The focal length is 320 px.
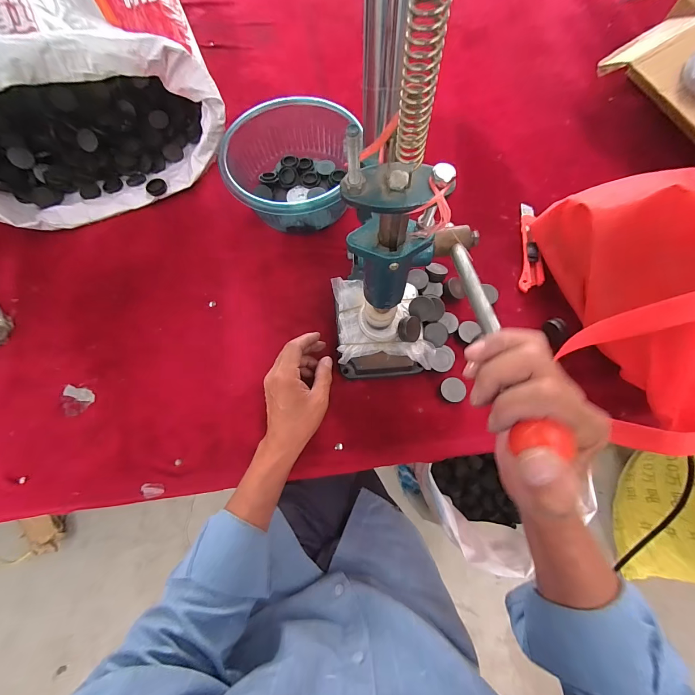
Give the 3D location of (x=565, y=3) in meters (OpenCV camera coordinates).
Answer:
(0.483, -0.763, 0.702)

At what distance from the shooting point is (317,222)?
0.49 metres

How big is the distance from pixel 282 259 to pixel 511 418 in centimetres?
41.8

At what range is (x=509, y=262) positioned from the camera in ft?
1.59

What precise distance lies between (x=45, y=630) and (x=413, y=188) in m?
1.58

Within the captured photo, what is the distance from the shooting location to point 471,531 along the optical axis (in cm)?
58.3

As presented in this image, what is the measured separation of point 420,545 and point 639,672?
0.971 feet

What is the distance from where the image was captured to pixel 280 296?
1.600 feet

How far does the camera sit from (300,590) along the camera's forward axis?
404 millimetres

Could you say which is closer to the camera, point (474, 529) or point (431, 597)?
point (431, 597)

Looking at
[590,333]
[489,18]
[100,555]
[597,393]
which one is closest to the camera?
[590,333]

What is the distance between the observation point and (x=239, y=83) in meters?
0.65

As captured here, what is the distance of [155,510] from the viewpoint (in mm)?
1054

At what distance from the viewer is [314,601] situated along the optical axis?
39.3 cm

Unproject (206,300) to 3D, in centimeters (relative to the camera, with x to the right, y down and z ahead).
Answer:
(-21.5, -7.1, 48.2)

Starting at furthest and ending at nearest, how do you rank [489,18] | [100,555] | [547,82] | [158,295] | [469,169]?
[100,555]
[489,18]
[547,82]
[469,169]
[158,295]

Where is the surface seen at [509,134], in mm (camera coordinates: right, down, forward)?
(291, -384, 570)

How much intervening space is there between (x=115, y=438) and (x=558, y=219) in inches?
26.41

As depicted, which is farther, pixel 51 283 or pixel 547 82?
pixel 547 82

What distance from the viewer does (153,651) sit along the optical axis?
278mm

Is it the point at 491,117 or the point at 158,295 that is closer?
the point at 158,295

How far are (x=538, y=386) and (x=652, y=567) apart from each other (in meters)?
1.14

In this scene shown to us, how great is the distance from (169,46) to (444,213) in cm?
52.1
